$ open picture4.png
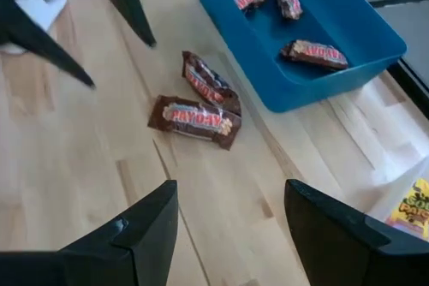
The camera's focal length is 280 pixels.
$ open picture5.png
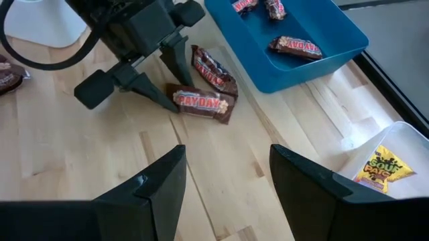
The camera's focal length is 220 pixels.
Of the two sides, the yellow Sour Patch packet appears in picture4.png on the right.
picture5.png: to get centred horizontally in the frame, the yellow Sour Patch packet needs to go left.
